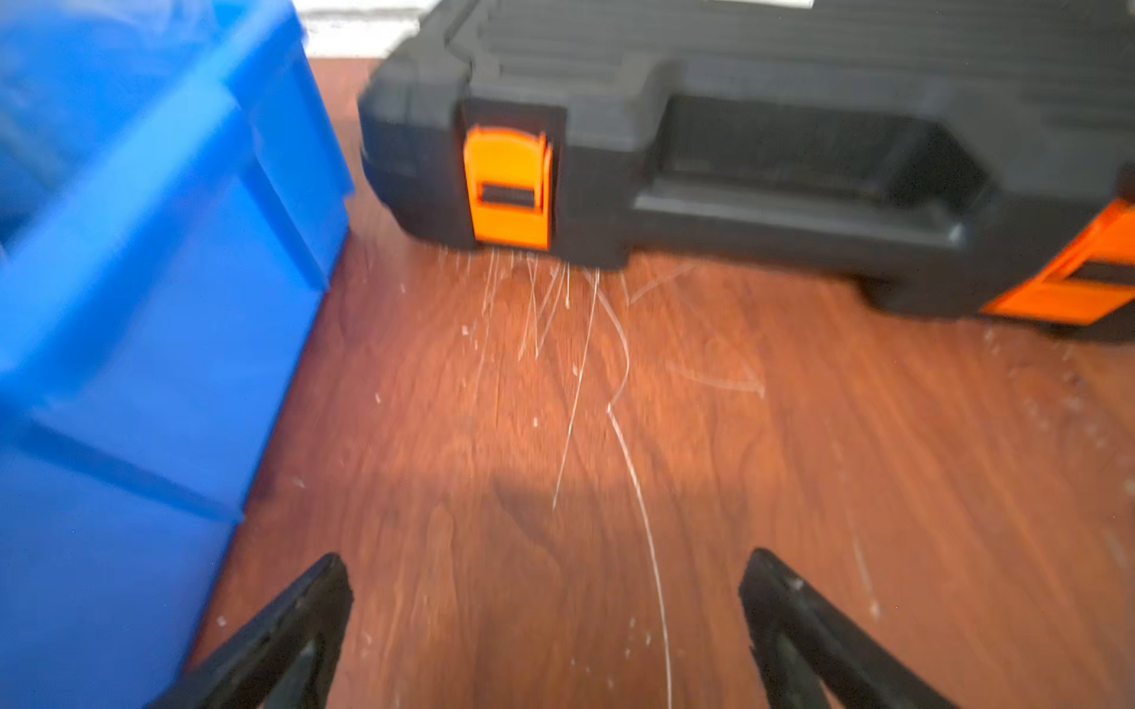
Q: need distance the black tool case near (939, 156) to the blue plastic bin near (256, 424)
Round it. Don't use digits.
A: eleven inches
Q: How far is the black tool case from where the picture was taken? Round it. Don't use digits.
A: six inches
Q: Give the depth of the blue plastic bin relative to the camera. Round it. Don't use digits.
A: six inches
